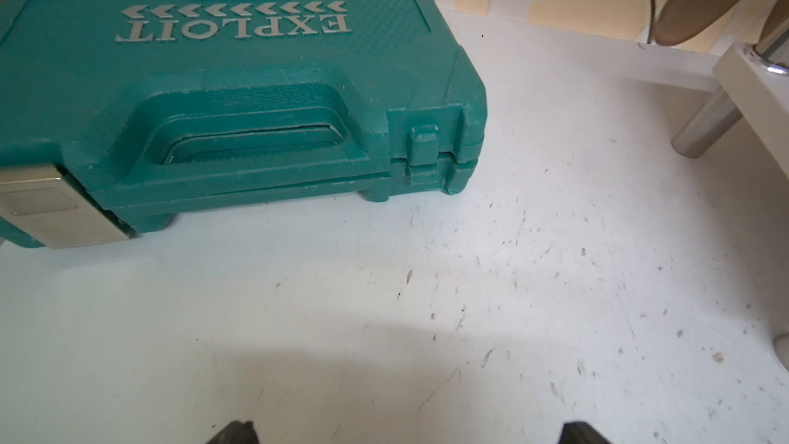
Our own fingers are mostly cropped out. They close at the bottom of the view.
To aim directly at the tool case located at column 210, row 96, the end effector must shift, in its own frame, up.
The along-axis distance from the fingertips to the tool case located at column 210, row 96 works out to 11 cm.
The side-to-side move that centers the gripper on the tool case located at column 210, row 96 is 10 cm left.
